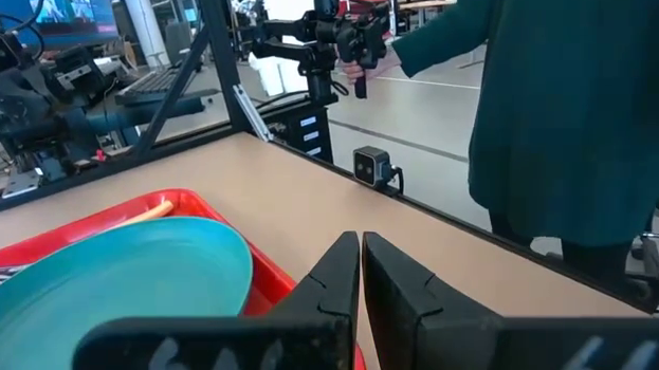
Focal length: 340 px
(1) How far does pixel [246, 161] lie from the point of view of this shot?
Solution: Approx. 61.1 cm
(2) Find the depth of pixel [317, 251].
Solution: Approx. 37.9 cm
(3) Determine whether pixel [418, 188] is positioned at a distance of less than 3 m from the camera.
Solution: Yep
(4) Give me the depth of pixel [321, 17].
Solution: Approx. 83.1 cm
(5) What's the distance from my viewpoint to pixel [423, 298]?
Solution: Approx. 6.4 cm
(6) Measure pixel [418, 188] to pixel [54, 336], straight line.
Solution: Approx. 171.1 cm
